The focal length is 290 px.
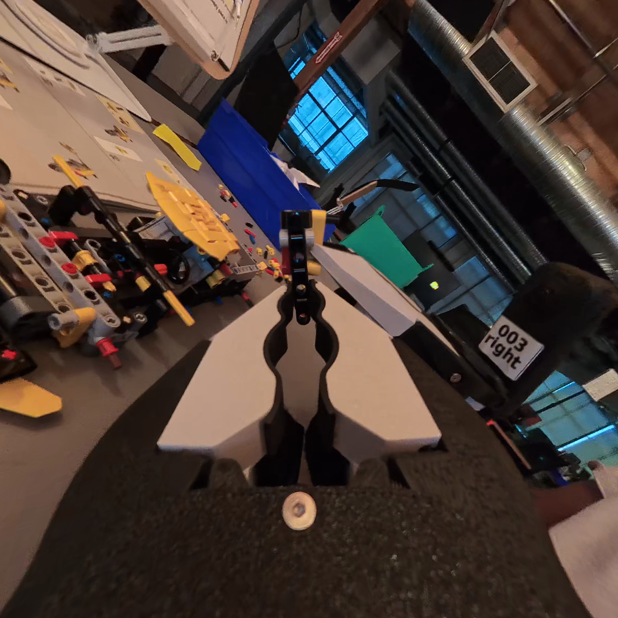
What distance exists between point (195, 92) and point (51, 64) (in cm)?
453.4

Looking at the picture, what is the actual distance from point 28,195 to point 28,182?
50 mm

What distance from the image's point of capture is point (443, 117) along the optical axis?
15.622ft

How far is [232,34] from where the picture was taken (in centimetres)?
42.5

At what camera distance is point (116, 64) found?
19.65 inches

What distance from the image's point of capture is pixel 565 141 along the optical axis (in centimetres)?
338.9

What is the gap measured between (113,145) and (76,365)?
27.6 centimetres

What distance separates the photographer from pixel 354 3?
4211 mm

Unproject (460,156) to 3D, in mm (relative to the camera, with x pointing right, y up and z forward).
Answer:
(2607, 2621, 5017)

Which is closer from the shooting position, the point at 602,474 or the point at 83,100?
the point at 602,474

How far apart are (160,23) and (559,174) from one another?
152.69 inches

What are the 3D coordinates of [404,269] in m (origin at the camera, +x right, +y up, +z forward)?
(0.473, 0.193, 1.441)

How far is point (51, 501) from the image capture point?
0.334 ft

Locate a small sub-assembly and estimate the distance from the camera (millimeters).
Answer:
(299, 251), 139 millimeters

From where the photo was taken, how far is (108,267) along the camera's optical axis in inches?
6.14

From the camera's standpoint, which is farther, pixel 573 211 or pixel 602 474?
pixel 573 211

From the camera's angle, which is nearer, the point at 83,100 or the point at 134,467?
the point at 134,467

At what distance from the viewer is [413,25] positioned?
3132 millimetres
